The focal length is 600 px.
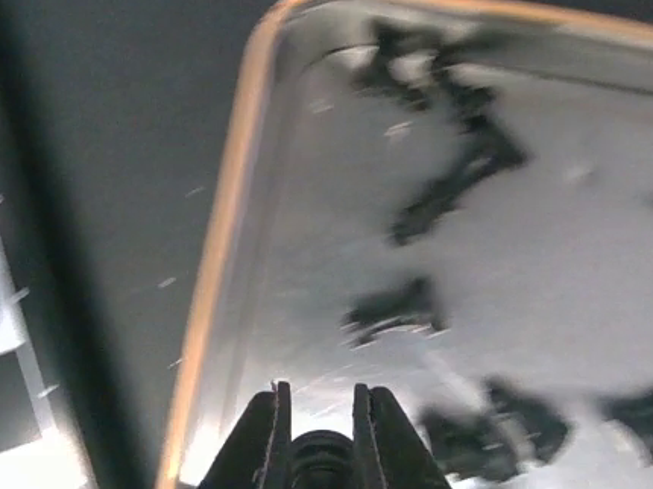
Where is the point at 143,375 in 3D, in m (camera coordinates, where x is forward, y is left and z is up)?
(0.203, 0.063, -0.045)

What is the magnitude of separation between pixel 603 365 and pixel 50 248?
7.06 inches

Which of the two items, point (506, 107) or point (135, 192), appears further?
point (135, 192)

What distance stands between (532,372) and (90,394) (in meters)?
0.141

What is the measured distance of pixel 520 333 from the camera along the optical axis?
183mm

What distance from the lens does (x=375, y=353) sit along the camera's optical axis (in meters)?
0.190

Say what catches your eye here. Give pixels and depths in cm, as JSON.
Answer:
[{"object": "tin", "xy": [222, 230], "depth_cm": 14.0}]

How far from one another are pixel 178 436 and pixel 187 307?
6.2 cm

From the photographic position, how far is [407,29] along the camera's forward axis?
0.577ft

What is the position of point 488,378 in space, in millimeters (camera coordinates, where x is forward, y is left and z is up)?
(185, -49, -41)

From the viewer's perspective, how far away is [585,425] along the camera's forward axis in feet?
0.598

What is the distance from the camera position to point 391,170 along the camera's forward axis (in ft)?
0.609

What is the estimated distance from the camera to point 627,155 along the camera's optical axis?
17.6 cm

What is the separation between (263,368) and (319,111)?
0.085 m

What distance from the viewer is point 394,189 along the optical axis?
186 millimetres

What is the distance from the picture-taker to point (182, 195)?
0.198m
